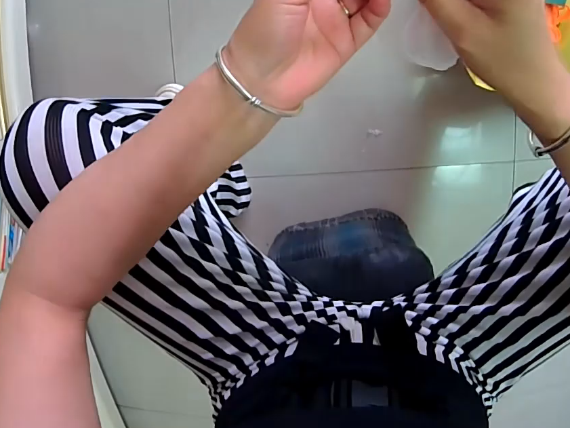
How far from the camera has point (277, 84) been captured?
0.244 m

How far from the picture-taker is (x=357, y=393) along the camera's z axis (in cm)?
33.4

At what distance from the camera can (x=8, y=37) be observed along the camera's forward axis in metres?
0.559

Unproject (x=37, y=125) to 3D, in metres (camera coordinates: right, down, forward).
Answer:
(-0.189, -0.062, 0.271)

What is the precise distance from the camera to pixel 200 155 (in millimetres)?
250

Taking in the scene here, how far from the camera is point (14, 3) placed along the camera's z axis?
545mm

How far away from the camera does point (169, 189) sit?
252 millimetres

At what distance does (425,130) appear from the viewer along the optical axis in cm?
69.7

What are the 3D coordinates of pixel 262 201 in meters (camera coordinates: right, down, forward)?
(-0.039, -0.022, 0.715)

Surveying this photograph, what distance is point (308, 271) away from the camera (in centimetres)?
56.1

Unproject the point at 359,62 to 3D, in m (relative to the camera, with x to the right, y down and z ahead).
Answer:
(0.120, -0.239, 0.624)

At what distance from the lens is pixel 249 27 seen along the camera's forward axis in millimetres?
224
